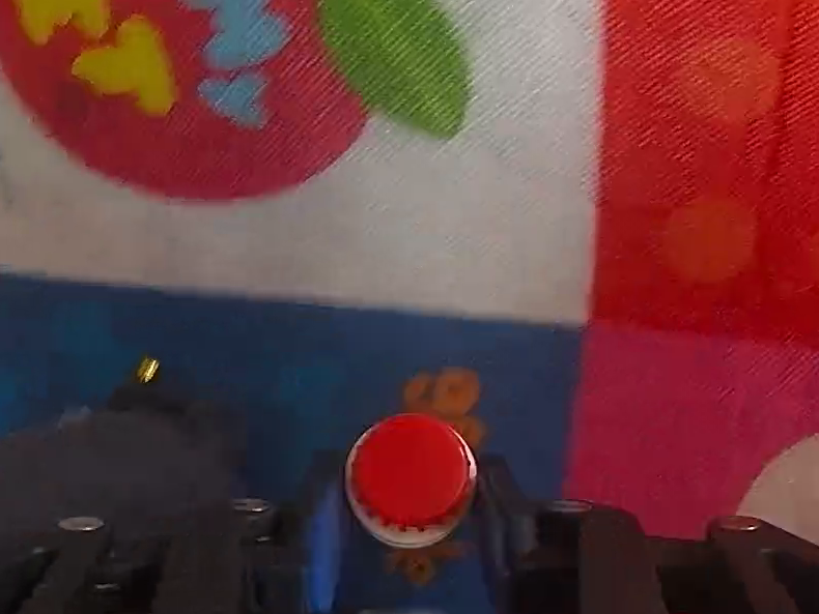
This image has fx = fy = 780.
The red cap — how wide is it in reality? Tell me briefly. 1.8 cm
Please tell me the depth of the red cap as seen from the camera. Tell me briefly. Roughly 11.6 cm.
